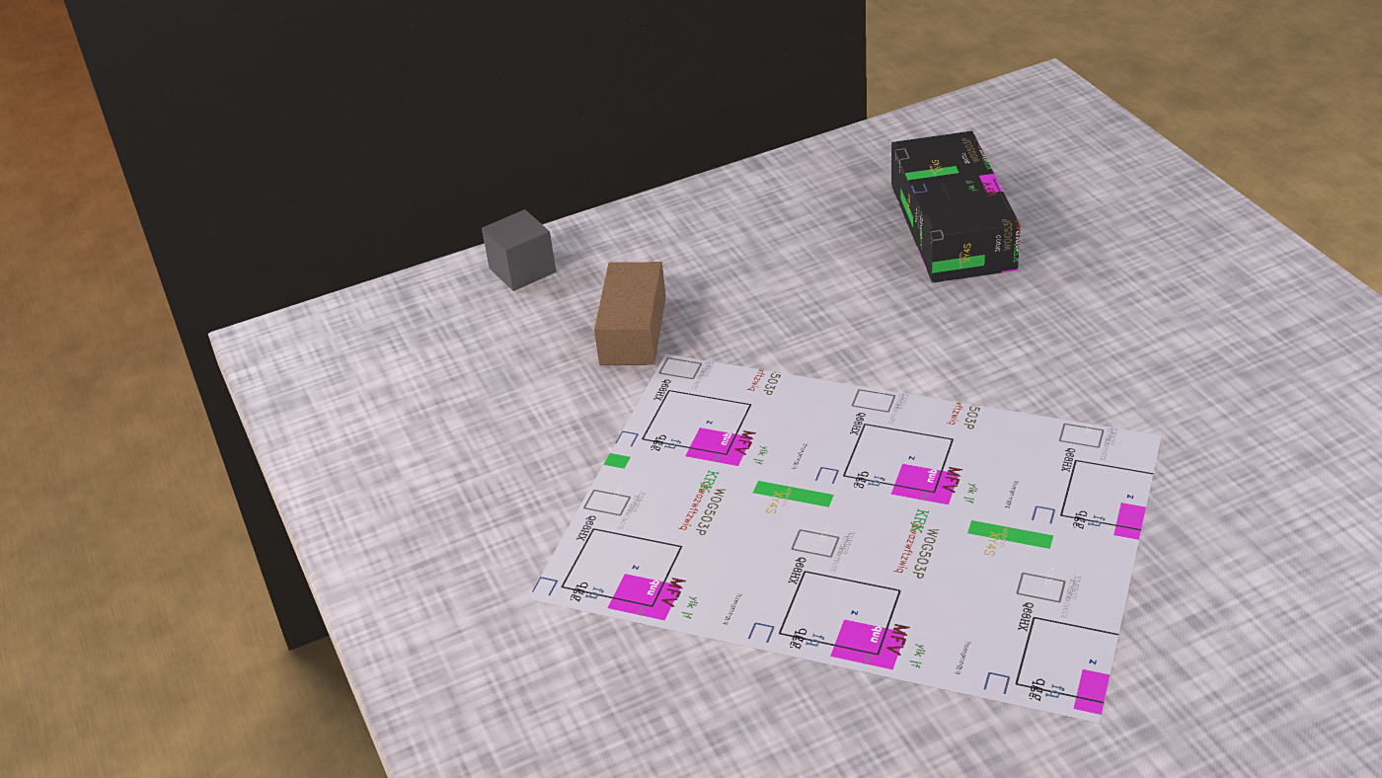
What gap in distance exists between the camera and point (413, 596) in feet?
2.964

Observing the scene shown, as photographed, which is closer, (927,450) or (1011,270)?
(927,450)

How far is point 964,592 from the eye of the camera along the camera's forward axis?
87.5 cm

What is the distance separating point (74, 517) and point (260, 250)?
24.03 inches

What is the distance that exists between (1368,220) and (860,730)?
155.9cm

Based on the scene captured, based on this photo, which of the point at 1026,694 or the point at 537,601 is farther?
the point at 537,601

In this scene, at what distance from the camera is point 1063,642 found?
2.772 feet

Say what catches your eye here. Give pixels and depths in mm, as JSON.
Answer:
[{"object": "box", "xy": [630, 313], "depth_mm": 1030}, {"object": "block", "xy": [518, 250], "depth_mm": 1090}]

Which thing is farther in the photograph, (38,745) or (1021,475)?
(38,745)

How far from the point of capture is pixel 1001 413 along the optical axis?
978 millimetres

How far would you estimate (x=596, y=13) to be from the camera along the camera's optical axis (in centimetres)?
144.6

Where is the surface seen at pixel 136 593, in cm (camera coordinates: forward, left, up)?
(178.9, 58.2, -21.5)

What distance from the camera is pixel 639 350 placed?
3.375ft

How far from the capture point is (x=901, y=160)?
1.121m

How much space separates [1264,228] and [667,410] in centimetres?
40.9

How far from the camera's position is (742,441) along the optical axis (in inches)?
38.44

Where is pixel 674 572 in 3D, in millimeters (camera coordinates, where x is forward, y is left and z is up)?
(902, 9, -97)

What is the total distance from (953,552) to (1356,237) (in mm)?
1406
